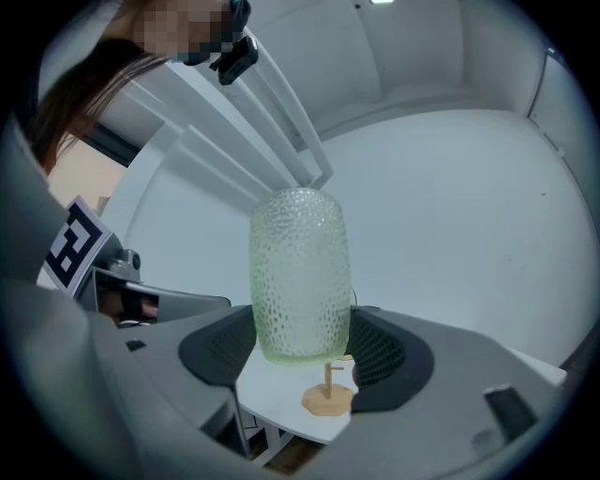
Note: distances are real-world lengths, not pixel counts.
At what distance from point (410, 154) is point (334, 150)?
0.66 metres

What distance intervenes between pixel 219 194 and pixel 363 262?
0.93 m

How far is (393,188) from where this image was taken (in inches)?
32.34

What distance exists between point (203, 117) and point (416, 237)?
143.6 centimetres

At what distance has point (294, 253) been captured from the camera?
0.07 meters

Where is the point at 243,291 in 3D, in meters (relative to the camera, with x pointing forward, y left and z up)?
(0.732, 0.324, -0.313)

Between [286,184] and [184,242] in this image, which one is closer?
[184,242]

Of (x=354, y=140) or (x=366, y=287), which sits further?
(x=354, y=140)

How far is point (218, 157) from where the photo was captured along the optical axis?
758 millimetres

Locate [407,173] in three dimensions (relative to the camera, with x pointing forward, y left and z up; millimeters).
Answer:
(796, -737, 427)

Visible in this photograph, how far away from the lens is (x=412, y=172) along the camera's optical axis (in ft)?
2.57

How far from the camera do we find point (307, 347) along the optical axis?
66mm

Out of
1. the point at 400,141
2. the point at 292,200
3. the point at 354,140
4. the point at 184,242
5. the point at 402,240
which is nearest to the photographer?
the point at 292,200

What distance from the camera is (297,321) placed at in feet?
0.22

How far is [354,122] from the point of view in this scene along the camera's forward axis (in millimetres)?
1383

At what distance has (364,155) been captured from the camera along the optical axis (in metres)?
1.01

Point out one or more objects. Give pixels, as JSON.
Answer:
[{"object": "pale green dimpled glass cup", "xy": [300, 282]}]

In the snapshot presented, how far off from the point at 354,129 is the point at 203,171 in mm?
1367
